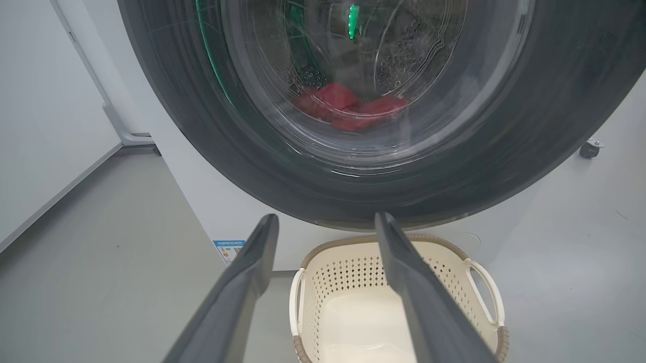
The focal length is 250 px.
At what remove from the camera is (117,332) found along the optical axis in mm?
395

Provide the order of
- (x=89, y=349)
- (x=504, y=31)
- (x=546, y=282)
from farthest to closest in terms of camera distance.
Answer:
1. (x=546, y=282)
2. (x=89, y=349)
3. (x=504, y=31)

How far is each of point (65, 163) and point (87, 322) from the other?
0.487 m

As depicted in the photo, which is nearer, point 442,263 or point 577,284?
point 442,263

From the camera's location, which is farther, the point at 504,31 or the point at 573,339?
the point at 573,339

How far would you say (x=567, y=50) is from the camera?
0.222 m

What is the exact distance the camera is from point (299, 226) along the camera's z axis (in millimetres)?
421

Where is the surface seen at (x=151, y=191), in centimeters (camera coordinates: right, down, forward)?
(-45.4, -0.2, 63.3)

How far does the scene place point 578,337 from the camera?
459mm

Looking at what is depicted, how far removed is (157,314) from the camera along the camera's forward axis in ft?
1.392

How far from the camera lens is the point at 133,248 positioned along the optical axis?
1.676ft

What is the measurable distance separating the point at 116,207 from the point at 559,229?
1.183 meters

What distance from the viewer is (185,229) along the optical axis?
55.8 cm

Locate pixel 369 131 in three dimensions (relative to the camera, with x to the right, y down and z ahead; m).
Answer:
(0.066, -0.088, 0.357)

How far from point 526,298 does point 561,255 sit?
0.207 metres

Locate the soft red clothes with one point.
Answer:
(348, 106)

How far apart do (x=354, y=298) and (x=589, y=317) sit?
1.684ft

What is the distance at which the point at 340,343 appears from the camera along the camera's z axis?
416mm
